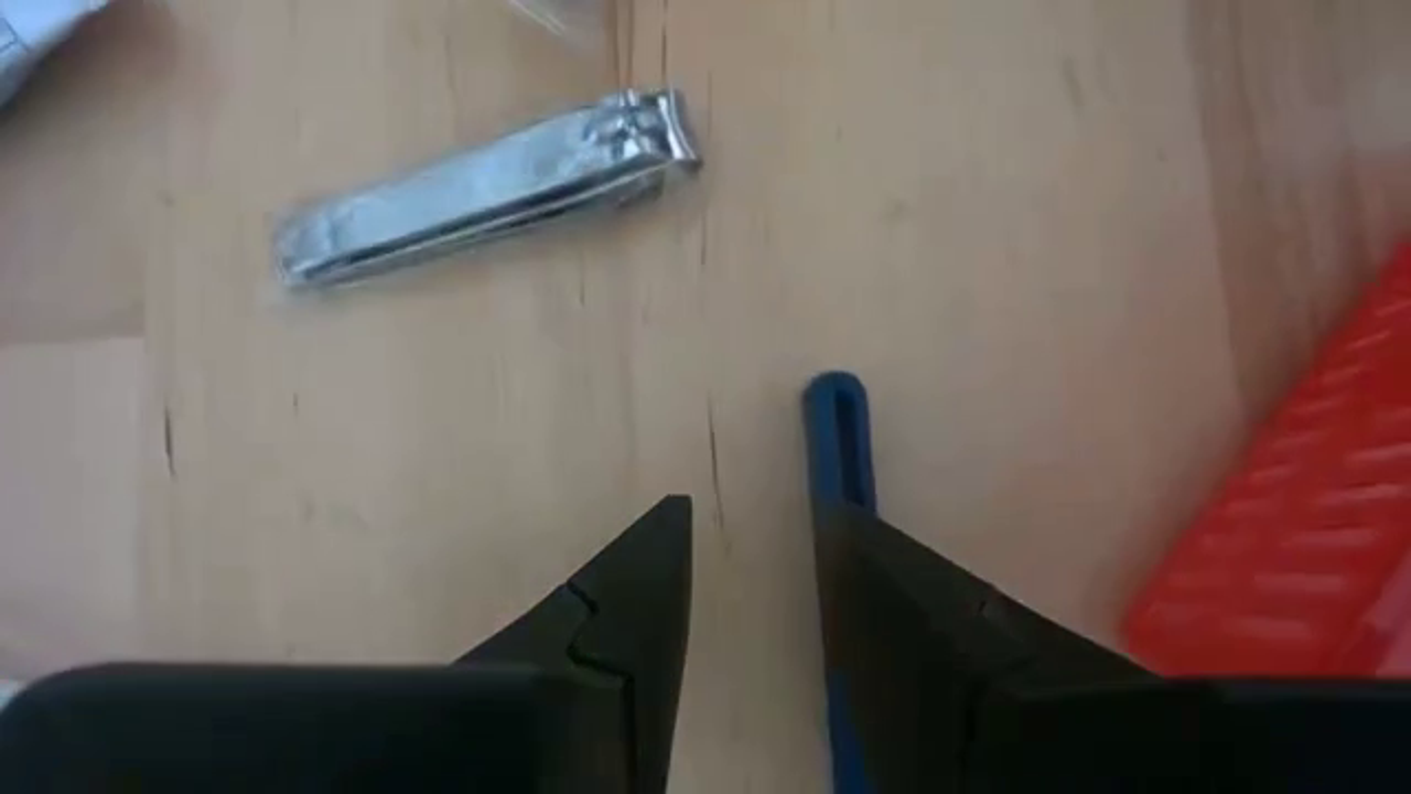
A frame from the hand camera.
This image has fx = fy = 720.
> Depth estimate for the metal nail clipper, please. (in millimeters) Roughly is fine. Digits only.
125
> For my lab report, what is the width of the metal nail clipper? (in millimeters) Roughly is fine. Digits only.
15
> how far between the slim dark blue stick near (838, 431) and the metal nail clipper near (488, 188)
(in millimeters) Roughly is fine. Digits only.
75
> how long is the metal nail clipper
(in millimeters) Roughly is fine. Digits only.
78
